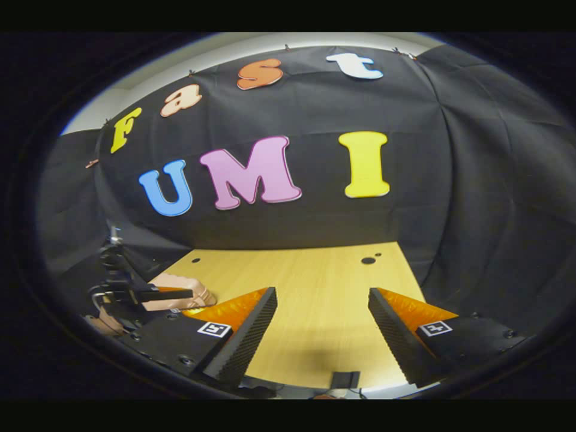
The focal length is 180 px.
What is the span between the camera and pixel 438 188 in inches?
21.62

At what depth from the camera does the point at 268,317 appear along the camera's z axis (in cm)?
11.7

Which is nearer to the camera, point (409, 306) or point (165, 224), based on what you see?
point (409, 306)

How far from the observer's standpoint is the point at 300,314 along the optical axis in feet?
1.540

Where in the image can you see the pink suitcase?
[198, 293]

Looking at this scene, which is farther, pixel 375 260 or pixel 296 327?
pixel 375 260

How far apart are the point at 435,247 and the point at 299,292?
729 mm

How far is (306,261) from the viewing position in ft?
2.456

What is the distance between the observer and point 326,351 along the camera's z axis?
31.0cm

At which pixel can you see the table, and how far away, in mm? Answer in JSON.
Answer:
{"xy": [317, 282], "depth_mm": 602}

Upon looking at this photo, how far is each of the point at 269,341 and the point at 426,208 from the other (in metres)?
0.819

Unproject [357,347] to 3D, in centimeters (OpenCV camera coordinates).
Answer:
(15.4, 36.1, 29.9)

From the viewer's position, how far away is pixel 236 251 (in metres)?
0.965

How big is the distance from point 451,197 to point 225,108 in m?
1.050

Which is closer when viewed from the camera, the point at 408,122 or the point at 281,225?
the point at 408,122

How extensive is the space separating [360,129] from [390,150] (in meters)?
0.142

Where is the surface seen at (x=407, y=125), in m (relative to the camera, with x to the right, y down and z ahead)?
(0.414, -0.403, 0.468)

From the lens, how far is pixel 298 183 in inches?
26.33

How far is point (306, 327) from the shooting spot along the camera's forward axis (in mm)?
408
